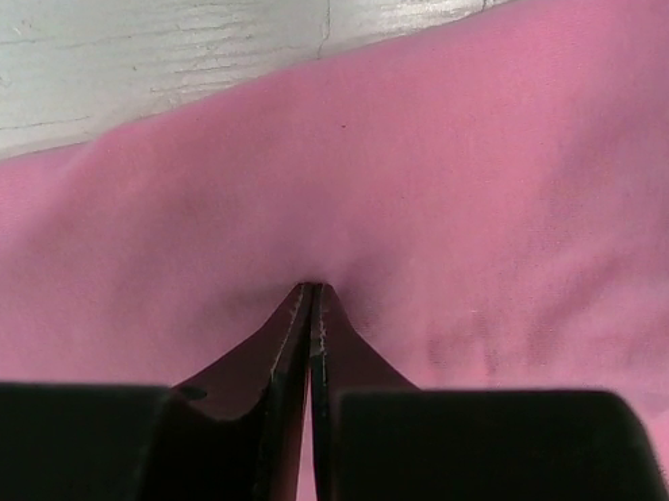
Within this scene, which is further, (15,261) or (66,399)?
(15,261)

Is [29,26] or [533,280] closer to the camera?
[29,26]

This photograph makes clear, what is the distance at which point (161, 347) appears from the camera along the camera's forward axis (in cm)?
15.1

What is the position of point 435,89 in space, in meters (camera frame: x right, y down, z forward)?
(0.025, -0.040, 0.130)

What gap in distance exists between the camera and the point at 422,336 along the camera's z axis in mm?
152

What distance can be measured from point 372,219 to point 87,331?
3.36 inches

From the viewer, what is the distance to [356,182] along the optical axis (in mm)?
137

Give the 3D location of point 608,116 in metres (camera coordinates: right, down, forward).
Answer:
(0.069, -0.034, 0.132)

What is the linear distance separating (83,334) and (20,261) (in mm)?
26

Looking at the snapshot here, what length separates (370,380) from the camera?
0.08 metres

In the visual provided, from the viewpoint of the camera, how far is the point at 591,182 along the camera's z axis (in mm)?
138

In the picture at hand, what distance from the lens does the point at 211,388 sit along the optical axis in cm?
7.8

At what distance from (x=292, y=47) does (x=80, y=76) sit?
5.2cm

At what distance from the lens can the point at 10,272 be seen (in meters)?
0.14

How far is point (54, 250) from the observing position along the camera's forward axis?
0.14m

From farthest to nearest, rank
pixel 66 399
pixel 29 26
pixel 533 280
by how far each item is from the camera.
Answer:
pixel 533 280, pixel 29 26, pixel 66 399

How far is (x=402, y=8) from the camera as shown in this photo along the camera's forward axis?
125 mm

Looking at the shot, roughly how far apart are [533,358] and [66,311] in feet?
0.44

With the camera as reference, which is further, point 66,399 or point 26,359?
point 26,359

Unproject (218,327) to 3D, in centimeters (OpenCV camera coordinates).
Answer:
(-3.3, 2.2, 15.0)

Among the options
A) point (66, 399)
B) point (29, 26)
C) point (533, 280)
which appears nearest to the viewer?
point (66, 399)

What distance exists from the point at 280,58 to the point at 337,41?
14mm
